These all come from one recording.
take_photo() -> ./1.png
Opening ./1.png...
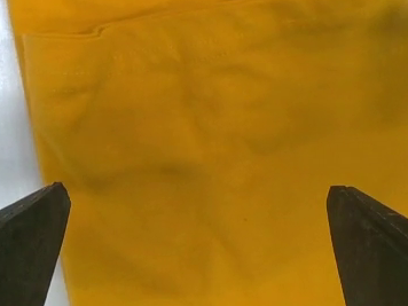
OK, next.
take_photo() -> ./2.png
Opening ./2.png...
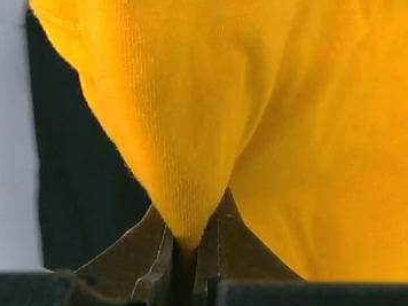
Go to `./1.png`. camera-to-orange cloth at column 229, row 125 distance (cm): 21
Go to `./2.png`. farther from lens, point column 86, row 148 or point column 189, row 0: point column 86, row 148
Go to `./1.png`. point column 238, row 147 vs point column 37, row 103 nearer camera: point column 37, row 103
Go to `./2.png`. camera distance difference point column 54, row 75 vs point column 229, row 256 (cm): 27
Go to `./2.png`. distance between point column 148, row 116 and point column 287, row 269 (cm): 4
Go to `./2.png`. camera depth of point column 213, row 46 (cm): 10
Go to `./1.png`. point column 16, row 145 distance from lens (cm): 20
